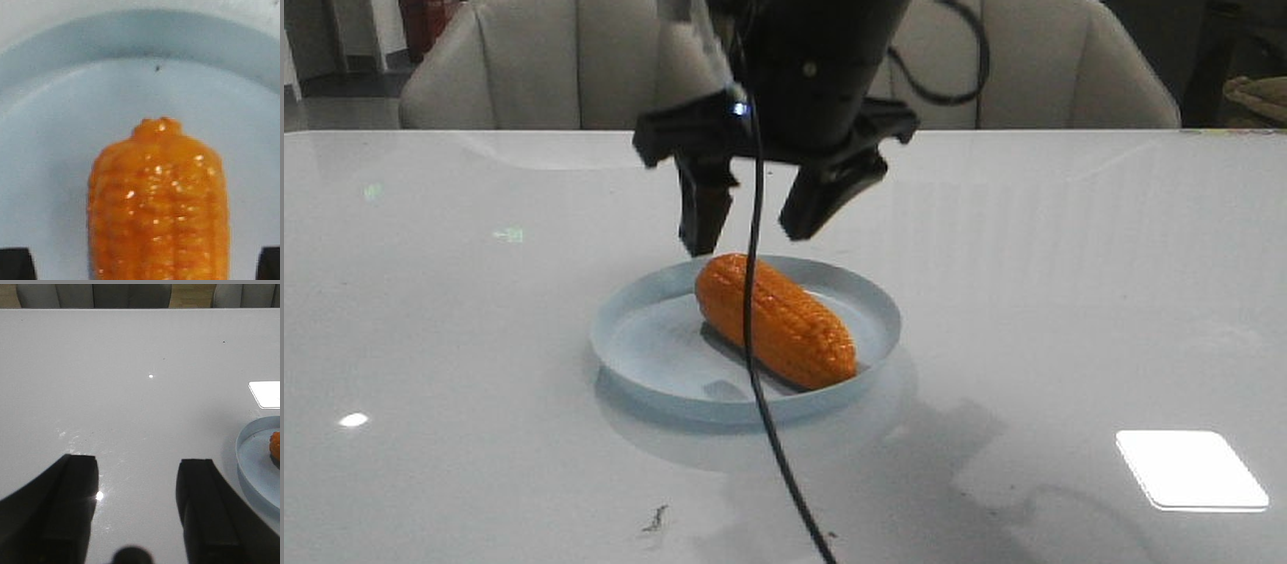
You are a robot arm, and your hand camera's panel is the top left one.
The camera is separated from the corn seen at <158, 225> by 0.149 meters.
Relative to the camera, the spot at pixel <254, 99> sits at a depth of 0.188 meters.
The estimated distance from the spot at pixel <5, 193> to the corn seen at <158, 225> is 0.070 meters.
The picture puts the spot at pixel <2, 2> at a depth of 0.200 meters.
The picture puts the spot at pixel <141, 73> at a depth of 0.192 meters.
The picture puts the spot at pixel <68, 115> at a depth of 0.193 meters.
A string stretched from the spot at pixel <141, 73> to the spot at pixel <241, 231> would measure 0.068 meters.
Looking at the spot at pixel <5, 193> and the spot at pixel <133, 255>, the camera sits closer to the spot at pixel <133, 255>.
